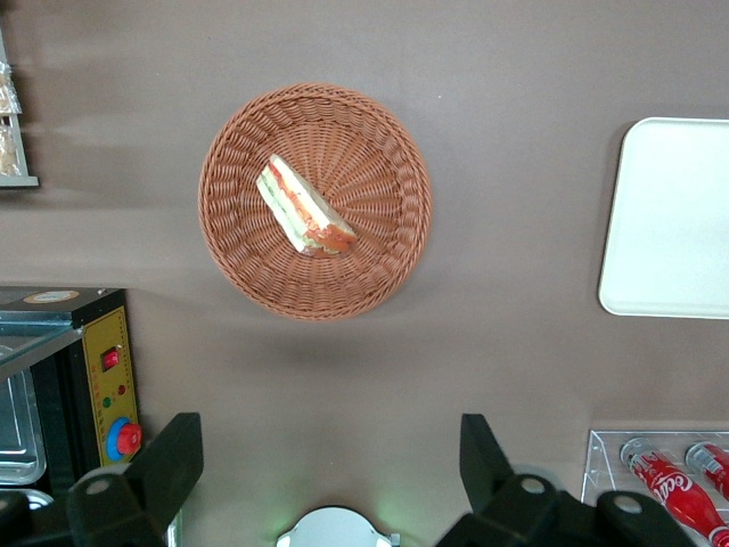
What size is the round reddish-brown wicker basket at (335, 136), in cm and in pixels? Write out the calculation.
True span ~ 29.1 cm
Opposite edges: (315, 83), (315, 319)
Span in pixels = 319 - 83 = 236 px
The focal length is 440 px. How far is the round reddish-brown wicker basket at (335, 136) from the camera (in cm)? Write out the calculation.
Depth = focal length * true span / span in pixels = 440 * 29.1 / 236 = 54.3 cm
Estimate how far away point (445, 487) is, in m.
0.701
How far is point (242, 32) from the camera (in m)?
0.555
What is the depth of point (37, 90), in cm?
57.6
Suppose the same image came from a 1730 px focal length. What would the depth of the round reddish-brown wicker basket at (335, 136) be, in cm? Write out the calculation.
Depth = focal length * true span / span in pixels = 1730 * 29.1 / 236 = 213.3 cm
